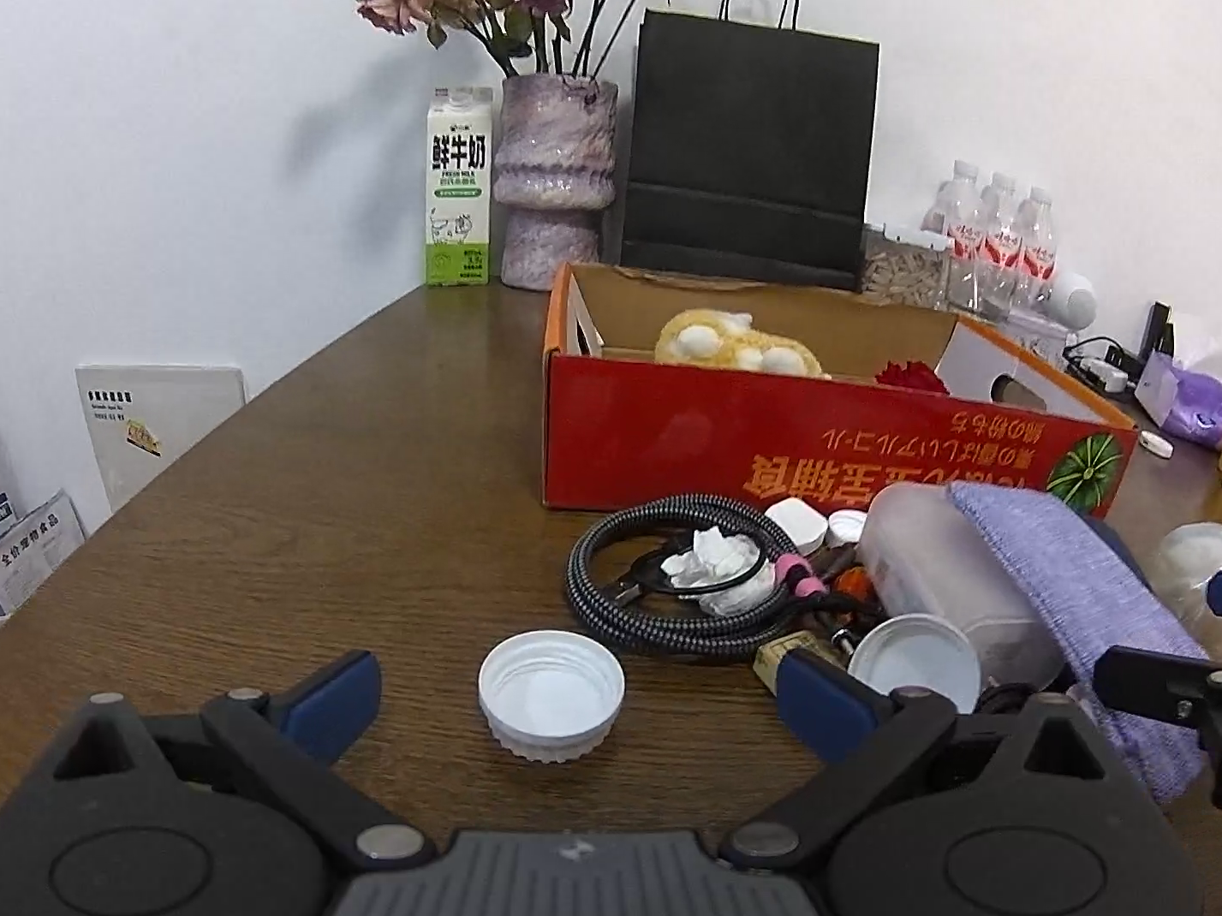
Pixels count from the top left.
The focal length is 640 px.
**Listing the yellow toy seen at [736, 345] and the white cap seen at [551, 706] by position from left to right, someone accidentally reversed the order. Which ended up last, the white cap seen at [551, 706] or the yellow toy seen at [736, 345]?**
the white cap

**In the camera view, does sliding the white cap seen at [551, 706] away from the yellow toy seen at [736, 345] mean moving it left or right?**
left

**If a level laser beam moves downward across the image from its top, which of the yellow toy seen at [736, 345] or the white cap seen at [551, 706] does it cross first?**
the yellow toy

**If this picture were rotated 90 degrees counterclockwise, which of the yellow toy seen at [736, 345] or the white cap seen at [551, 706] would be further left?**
the yellow toy

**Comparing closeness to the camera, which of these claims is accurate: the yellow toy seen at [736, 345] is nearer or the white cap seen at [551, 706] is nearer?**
the white cap is nearer

